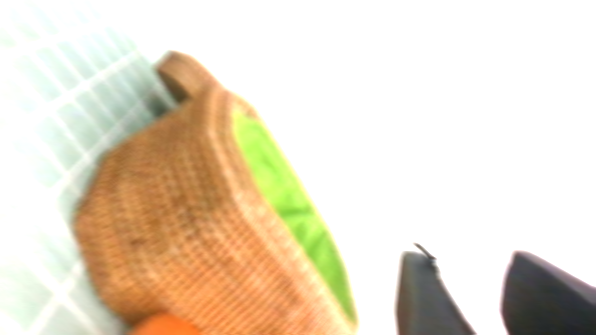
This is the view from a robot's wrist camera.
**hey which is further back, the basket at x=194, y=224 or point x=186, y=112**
point x=186, y=112

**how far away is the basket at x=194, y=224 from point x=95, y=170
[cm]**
15 cm

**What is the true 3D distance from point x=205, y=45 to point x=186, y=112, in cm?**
37 cm

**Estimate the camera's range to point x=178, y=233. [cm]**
30 cm

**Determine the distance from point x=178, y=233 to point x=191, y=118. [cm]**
10 cm

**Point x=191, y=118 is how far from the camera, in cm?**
36 cm

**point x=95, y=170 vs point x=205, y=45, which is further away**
point x=205, y=45

